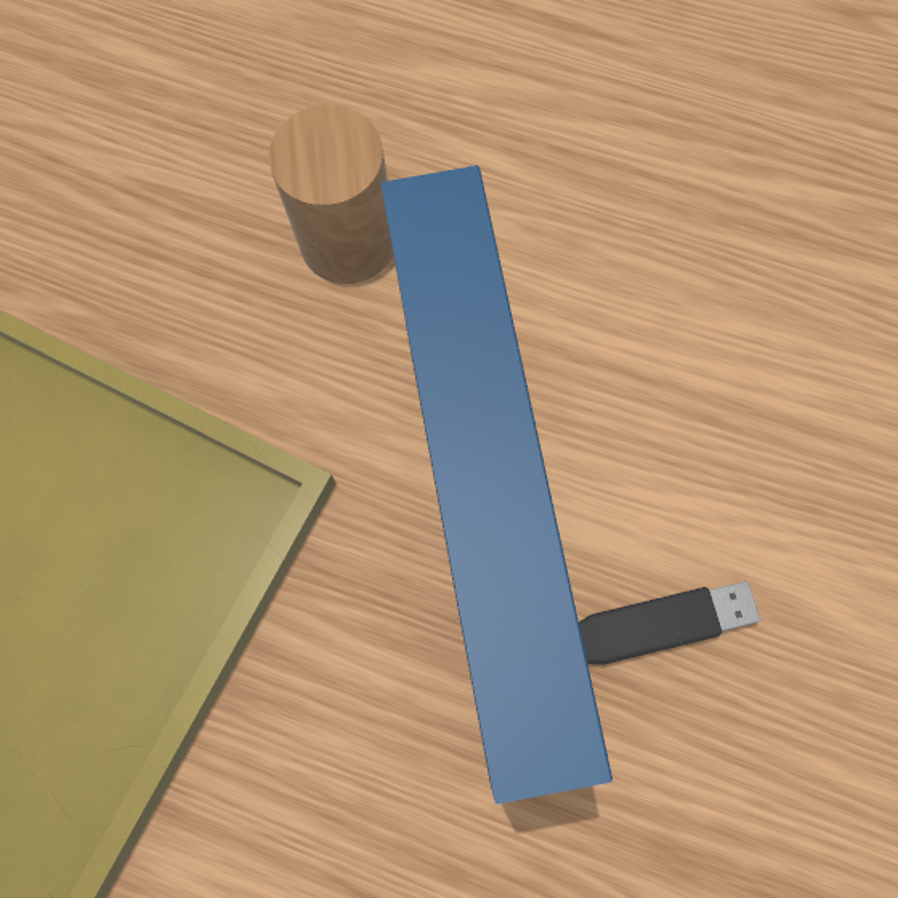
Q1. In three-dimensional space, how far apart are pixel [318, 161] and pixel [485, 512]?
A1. 13 cm

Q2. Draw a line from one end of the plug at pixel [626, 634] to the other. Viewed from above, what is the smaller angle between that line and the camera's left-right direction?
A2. 13 deg

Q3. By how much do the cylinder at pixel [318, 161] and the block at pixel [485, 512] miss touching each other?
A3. 3 cm

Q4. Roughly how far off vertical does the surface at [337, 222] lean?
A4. 0 deg

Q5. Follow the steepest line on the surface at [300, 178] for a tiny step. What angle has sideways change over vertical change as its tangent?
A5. 90 deg

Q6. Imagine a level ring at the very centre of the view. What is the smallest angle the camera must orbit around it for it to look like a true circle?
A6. 16 deg

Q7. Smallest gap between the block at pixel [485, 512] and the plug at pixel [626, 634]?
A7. 1 cm

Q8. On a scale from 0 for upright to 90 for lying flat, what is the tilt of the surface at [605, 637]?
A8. 89 deg

